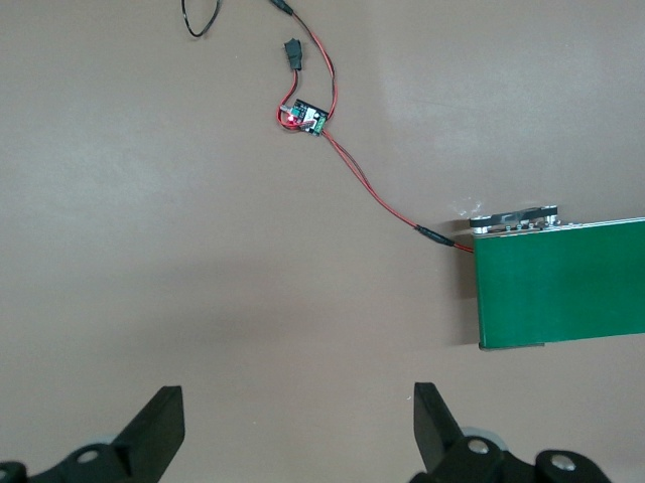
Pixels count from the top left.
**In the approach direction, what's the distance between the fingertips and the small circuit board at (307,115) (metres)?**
Around 0.392 metres forward.

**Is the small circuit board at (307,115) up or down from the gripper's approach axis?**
It's up in the gripper's frame.

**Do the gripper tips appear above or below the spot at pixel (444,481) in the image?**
The gripper tips appear above the spot at pixel (444,481) in the image.

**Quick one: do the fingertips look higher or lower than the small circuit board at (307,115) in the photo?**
In the photo, the fingertips appear lower than the small circuit board at (307,115).

